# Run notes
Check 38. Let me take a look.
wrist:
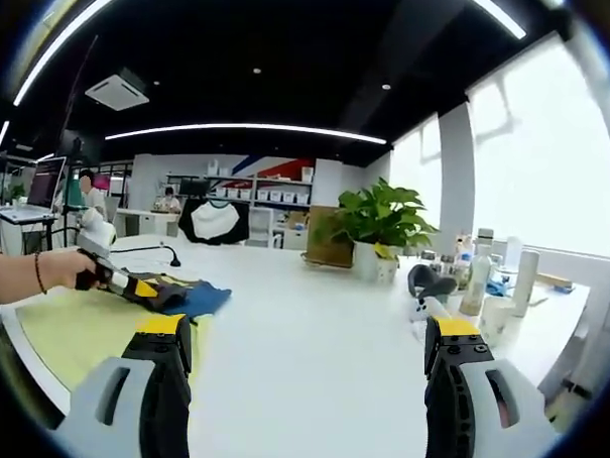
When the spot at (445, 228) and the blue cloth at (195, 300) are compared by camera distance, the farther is the spot at (445, 228).
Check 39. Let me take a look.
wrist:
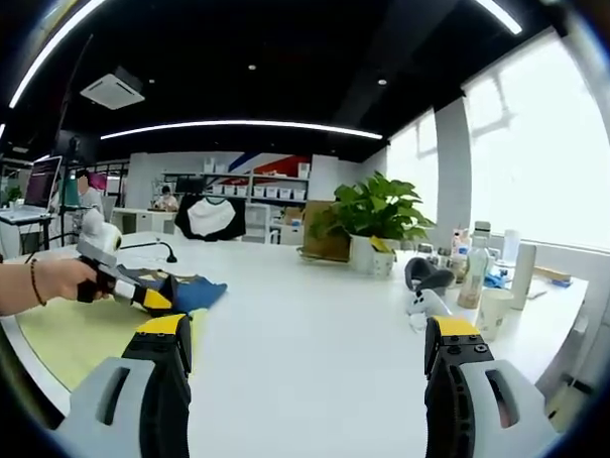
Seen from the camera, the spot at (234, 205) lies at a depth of 1.286 m.
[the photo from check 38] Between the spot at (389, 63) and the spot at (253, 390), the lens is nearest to the spot at (253, 390).
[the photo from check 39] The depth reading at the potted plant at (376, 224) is 0.685 m.
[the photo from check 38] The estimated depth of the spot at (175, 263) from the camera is 0.589 m.
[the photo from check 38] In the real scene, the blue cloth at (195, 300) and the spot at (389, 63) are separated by 2.704 m, point to point.
